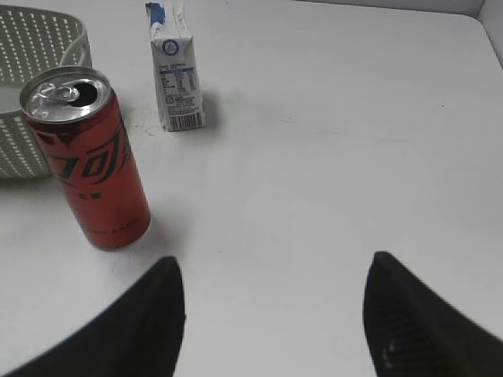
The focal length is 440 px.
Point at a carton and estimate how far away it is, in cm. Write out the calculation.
Pixel: (176, 79)
Opposite edges: (153, 68), (195, 61)
Size in the image = √((195 - 153)² + (68 - 61)²) = 43 px
True size ≈ 3.7 cm
Depth = focal length · true size / size in the image = 440 · 3.7 / 43 = 37.9 cm
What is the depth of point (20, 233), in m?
0.374
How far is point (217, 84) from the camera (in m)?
0.510
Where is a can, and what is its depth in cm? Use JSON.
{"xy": [90, 160], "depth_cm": 28.8}
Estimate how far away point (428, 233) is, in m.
0.394
